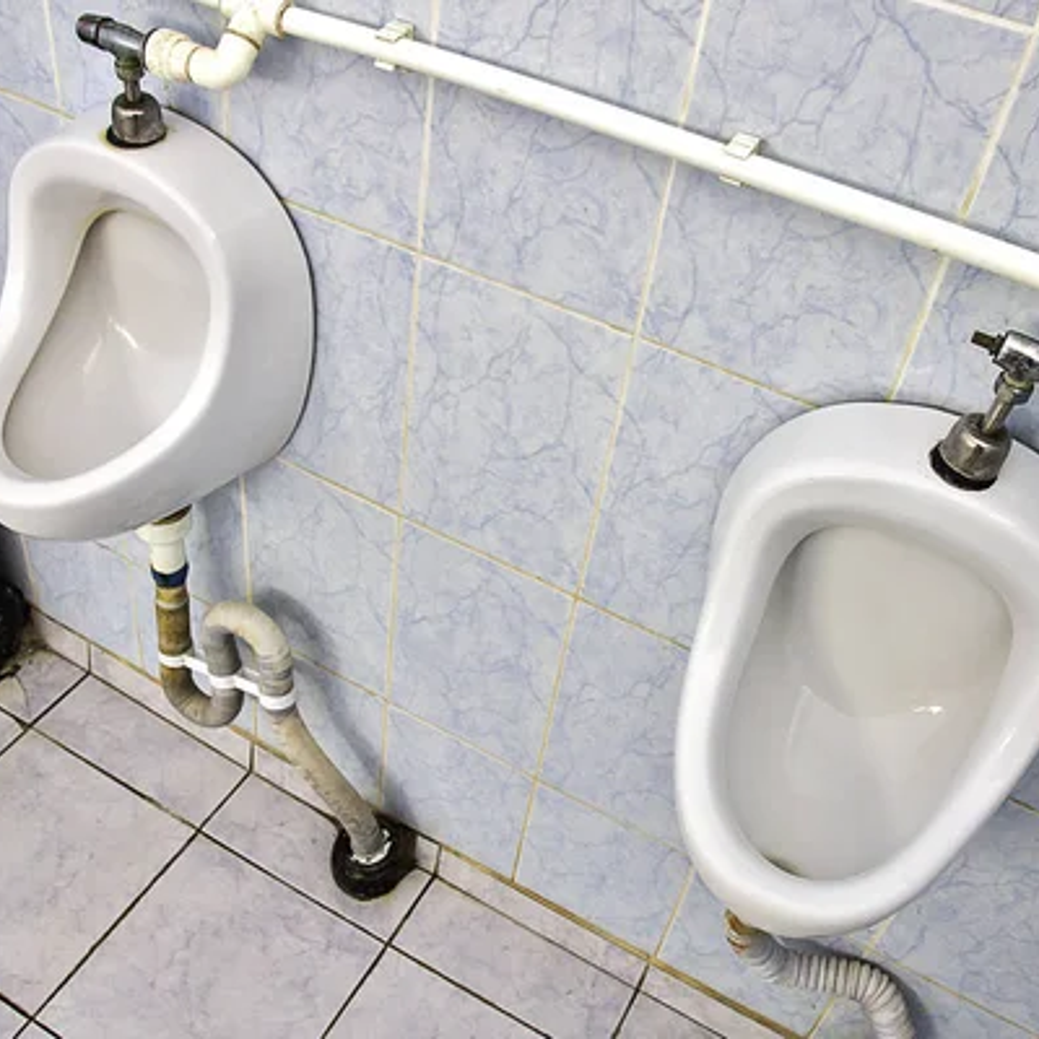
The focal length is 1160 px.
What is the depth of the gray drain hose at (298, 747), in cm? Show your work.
Endpoints: (207, 613), (387, 843)
Actual span ~ 39.4 cm
Apparent span = sqrt((387 - 207)**2 + (843 - 613)**2) = 292 px
Depth = focal length * actual span / apparent span = 1160 * 39.4 / 292 = 156.5 cm
